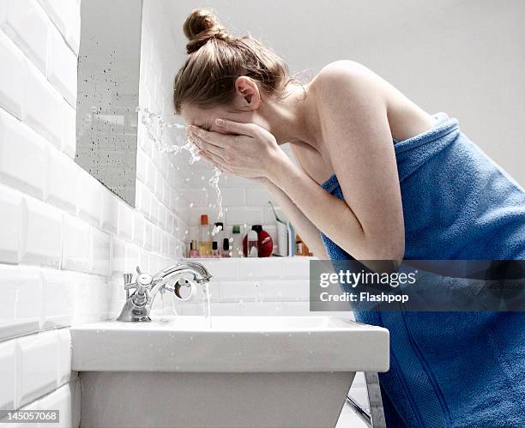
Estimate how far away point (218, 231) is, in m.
2.86
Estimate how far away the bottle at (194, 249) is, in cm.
278.1
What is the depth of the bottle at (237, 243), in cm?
284.6
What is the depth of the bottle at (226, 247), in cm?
278.9
